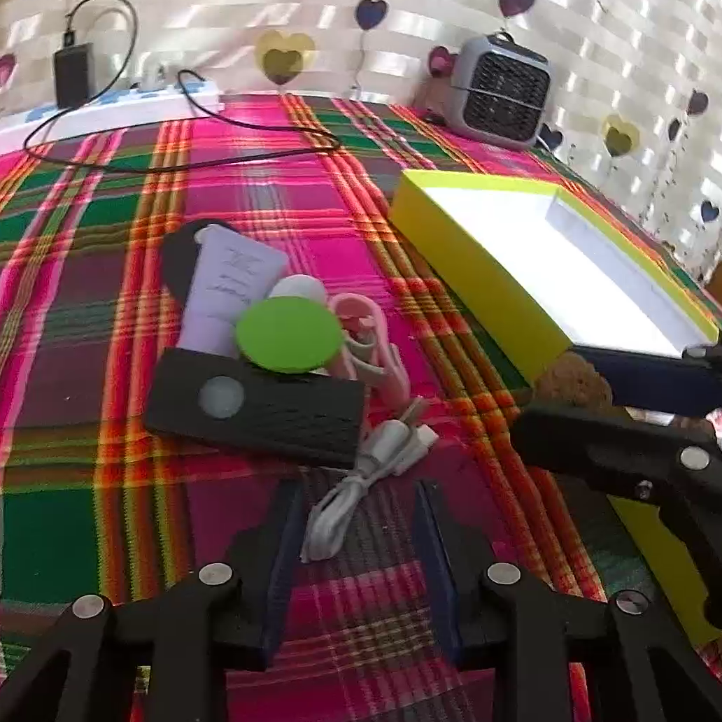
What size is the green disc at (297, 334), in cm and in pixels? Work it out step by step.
Physical size ≈ 3.4 cm
Endpoints: (236, 334), (343, 334)
Apparent size = 343 − 236 = 107 px
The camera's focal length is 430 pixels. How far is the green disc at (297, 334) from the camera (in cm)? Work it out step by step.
Distance = focal length × physical size / apparent size = 430 × 3.4 / 107 = 13.7 cm
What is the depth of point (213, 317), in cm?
13.9
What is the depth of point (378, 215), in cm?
25.2
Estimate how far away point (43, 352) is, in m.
0.14
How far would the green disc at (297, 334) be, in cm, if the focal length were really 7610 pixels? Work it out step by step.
Distance = focal length × physical size / apparent size = 7610 × 3.4 / 107 = 241.8 cm
